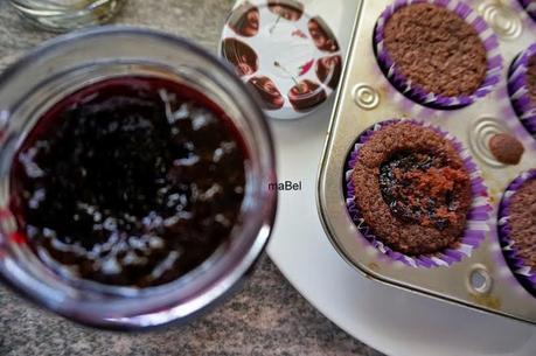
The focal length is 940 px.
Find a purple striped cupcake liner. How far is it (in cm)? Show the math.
Position in the image: (472, 215)
Endpoints: (347, 162), (482, 239)
Size in pixels = √((482 − 347)² + (239 − 162)²) = 155 px
Actual size ≈ 6.6 cm
Distance from the camera = focal length × actual size / size in pixels = 940 × 6.6 / 155 = 40.0 cm
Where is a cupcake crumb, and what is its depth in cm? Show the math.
Position in the image: (506, 148)
Endpoints: (491, 138), (520, 159)
Size in pixels = √((520 − 491)² + (159 − 138)²) = 36 px
Actual size ≈ 1.6 cm
Distance from the camera = focal length × actual size / size in pixels = 940 × 1.6 / 36 = 41.8 cm
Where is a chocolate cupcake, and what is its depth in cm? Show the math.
Position in the image: (416, 194)
Endpoints: (364, 132), (467, 255)
Size in pixels = √((467 − 364)² + (255 − 132)²) = 160 px
Actual size ≈ 6.8 cm
Distance from the camera = focal length × actual size / size in pixels = 940 × 6.8 / 160 = 40.0 cm
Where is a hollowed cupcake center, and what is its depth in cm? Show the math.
Position in the image: (420, 188)
Endpoints: (382, 163), (456, 210)
Size in pixels = √((456 − 382)² + (210 − 163)²) = 88 px
Actual size ≈ 3.7 cm
Distance from the camera = focal length × actual size / size in pixels = 940 × 3.7 / 88 = 39.5 cm
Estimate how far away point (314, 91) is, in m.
0.399
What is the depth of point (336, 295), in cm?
38.6
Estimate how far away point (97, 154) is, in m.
0.325
